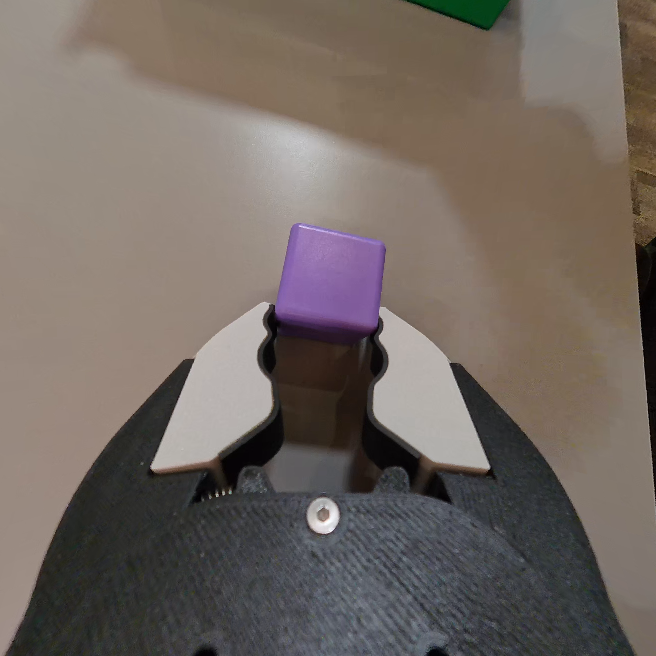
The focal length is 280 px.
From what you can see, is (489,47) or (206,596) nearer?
(206,596)

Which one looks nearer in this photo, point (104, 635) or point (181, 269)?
point (104, 635)

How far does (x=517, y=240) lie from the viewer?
0.183 meters

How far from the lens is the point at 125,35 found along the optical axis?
0.165 m

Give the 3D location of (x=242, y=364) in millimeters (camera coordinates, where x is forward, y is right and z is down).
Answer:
(90, -28, 12)

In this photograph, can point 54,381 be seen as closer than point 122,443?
No

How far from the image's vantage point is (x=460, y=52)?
0.209 m

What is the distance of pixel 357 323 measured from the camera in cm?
11.0

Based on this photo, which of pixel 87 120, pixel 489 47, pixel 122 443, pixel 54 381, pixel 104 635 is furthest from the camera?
pixel 489 47

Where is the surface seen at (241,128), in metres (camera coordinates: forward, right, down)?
(0.166, -0.052, -0.120)

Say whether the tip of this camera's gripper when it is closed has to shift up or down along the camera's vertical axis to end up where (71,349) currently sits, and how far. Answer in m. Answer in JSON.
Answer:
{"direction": "down", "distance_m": 0.019}

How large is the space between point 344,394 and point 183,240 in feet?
0.387

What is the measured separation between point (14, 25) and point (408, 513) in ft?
0.976

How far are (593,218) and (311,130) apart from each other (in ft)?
0.681

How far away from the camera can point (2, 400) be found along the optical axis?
119 millimetres

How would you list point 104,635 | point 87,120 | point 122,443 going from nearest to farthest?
point 104,635 < point 122,443 < point 87,120

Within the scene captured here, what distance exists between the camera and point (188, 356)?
0.135 meters

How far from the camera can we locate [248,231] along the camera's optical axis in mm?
154

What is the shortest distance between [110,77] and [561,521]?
10.60 inches

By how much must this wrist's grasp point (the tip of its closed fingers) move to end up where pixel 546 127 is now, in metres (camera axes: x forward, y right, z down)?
(0.064, 0.167, -0.141)

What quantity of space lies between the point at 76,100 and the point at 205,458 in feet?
0.690

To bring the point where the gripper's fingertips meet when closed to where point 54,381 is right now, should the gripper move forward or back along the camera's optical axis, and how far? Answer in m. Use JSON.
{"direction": "back", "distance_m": 0.020}

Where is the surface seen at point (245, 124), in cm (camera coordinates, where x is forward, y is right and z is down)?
(16.7, -5.0, -12.3)

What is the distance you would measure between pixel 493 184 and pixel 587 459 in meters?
0.181

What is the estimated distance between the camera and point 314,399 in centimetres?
14.1

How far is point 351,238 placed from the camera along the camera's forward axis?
11.6 centimetres

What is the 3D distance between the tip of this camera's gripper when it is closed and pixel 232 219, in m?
0.073
